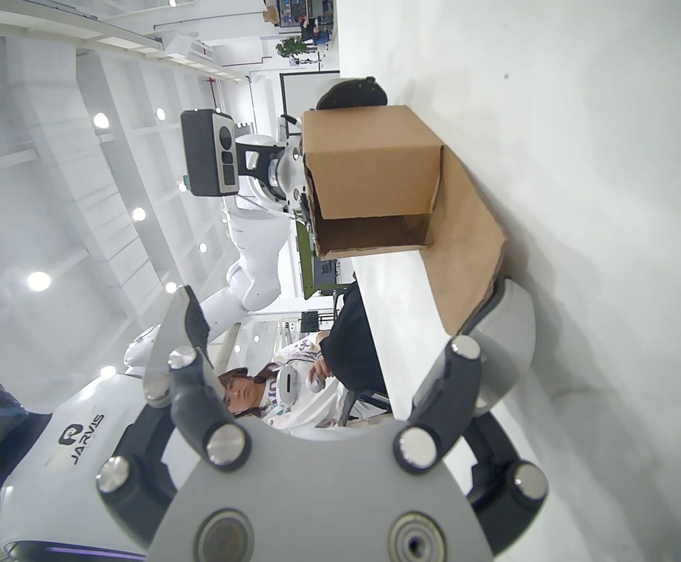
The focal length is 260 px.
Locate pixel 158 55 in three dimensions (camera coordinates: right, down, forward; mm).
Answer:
(-3057, -3466, 3955)

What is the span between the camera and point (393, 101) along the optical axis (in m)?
0.231

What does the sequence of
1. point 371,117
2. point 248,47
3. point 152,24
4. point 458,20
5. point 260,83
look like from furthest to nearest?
point 260,83
point 248,47
point 152,24
point 371,117
point 458,20

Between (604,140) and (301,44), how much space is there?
18.172ft

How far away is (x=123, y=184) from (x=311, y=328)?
14.744ft

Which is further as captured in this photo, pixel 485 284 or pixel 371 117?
pixel 371 117

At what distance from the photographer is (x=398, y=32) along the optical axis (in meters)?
0.200

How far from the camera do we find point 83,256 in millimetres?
3702

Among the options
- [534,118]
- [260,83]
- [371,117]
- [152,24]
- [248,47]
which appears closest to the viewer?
[534,118]

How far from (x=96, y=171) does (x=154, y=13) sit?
2.566 metres

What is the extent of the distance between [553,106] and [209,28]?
5610mm

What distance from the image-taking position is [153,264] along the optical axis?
484.0cm

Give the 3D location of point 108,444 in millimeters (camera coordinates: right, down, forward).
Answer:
(-337, 262, 328)

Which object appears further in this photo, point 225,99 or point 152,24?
point 225,99

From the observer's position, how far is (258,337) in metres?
5.704

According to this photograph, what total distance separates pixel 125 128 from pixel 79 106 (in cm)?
66.8

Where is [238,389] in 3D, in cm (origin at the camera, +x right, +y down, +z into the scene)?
(-42.8, 52.2, 103.3)

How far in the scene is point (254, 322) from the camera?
227.70 inches

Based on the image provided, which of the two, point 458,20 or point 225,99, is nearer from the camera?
point 458,20

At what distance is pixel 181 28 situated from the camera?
368.2cm

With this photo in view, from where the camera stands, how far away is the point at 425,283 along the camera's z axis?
0.196m

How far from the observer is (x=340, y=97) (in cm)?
18.3

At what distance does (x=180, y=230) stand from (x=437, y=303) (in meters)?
6.003
